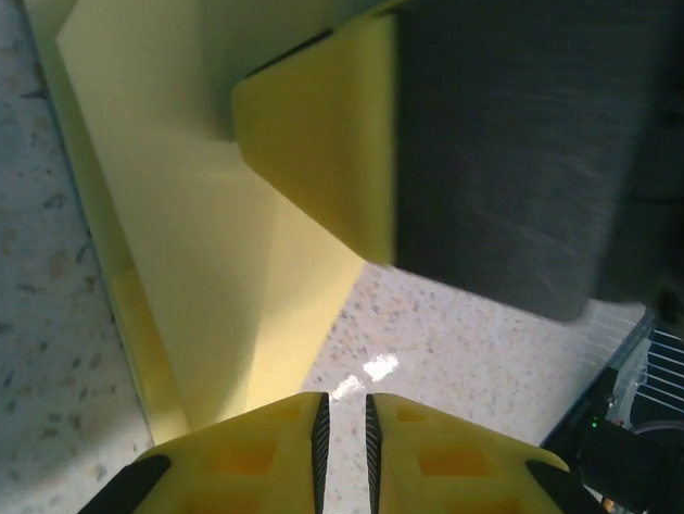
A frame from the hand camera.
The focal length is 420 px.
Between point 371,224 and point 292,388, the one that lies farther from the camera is point 292,388.
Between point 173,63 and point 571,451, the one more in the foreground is point 173,63.
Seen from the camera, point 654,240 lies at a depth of 7 centimeters.
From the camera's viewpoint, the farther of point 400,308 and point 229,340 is point 400,308.
